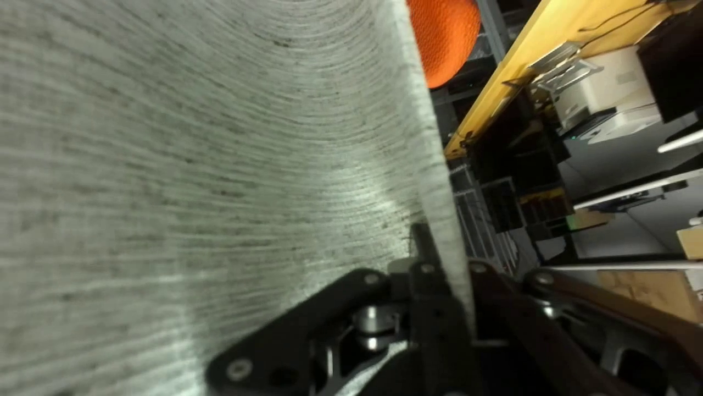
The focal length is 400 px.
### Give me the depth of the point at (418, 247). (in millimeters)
approximately 147 millimeters

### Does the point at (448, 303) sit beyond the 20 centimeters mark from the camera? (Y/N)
N

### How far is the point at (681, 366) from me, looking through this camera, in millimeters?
approximately 90 millimeters

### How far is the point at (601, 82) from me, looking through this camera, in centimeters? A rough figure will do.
approximately 197 centimeters

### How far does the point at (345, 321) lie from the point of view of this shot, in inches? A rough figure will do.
approximately 4 inches

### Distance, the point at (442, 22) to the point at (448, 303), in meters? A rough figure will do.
approximately 1.11 meters

